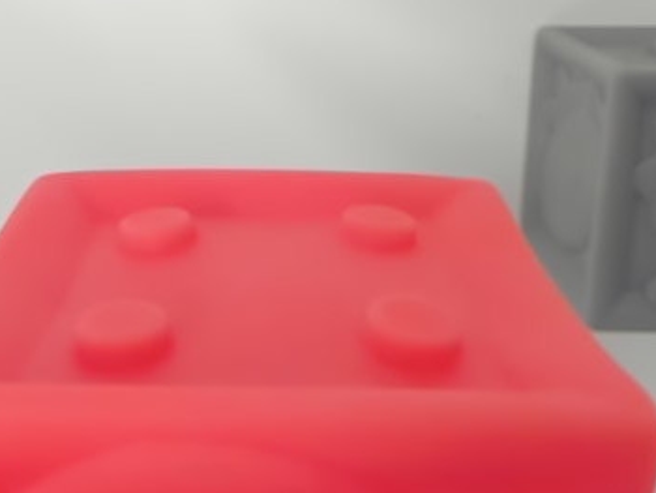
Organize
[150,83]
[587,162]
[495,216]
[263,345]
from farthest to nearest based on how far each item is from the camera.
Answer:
1. [150,83]
2. [587,162]
3. [495,216]
4. [263,345]

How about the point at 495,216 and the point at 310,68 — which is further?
the point at 310,68

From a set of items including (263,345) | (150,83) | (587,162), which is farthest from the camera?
(150,83)

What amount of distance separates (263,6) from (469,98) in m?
0.055

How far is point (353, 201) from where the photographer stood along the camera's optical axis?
0.331 feet

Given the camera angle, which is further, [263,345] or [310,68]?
[310,68]

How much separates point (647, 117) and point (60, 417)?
145mm

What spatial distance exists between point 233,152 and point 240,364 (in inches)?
6.50

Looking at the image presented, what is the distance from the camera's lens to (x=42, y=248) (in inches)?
3.39

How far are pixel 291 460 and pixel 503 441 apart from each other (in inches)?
0.58

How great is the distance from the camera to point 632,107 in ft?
0.593

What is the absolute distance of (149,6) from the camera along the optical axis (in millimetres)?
218

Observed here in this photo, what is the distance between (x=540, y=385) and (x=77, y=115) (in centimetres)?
17.9

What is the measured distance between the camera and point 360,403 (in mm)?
67

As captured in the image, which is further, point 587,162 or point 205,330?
point 587,162

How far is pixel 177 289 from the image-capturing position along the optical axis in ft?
0.268

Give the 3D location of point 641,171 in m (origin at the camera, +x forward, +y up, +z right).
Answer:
(0.186, 0.015, 0.060)

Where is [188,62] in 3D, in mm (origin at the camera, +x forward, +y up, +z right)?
(223, 44, -33)

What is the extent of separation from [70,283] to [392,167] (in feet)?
0.524

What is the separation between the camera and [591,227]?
0.634 feet

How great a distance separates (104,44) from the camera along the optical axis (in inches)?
8.70

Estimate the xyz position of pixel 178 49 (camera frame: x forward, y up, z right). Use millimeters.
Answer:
(222, 47, -36)

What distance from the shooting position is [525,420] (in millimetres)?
68
